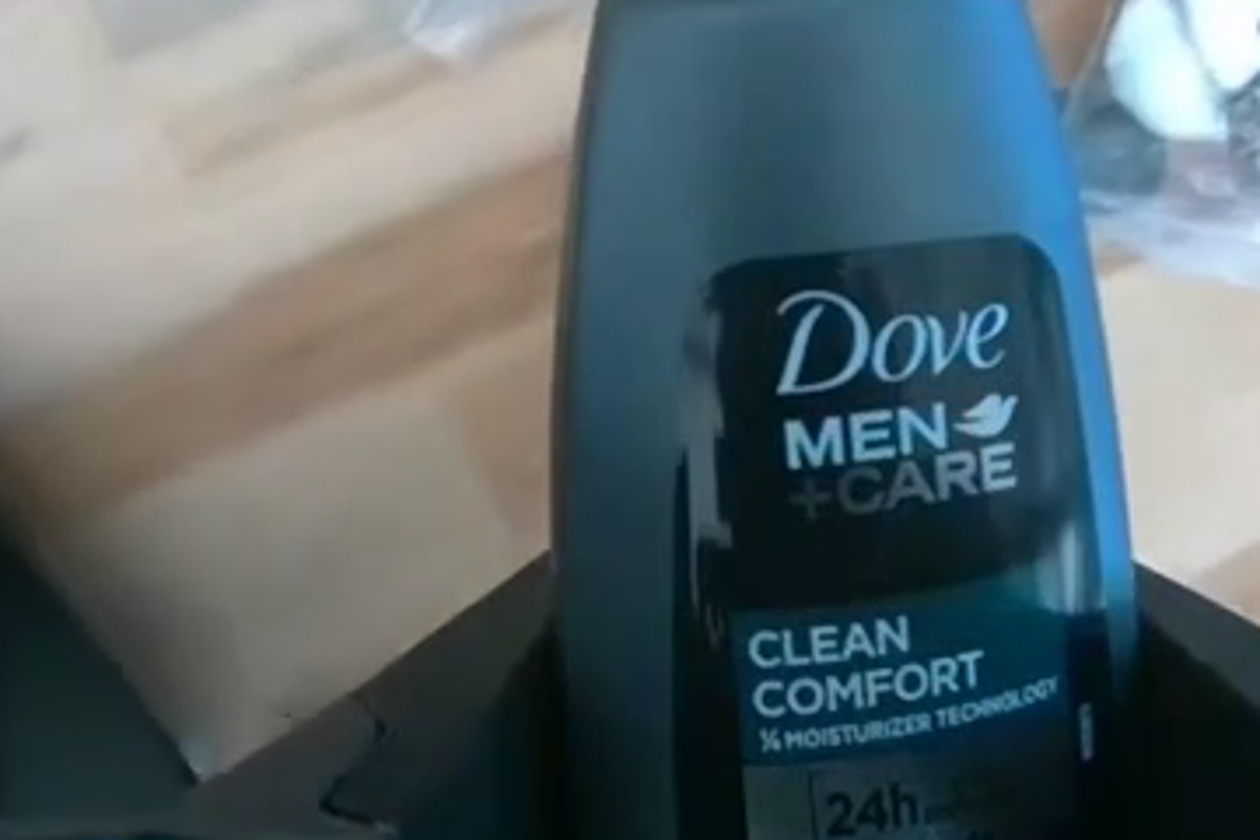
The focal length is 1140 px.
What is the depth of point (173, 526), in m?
0.221
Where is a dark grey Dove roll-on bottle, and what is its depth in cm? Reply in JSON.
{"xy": [845, 572], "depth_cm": 7.3}
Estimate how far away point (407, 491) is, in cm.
23.1
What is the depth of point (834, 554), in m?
0.073
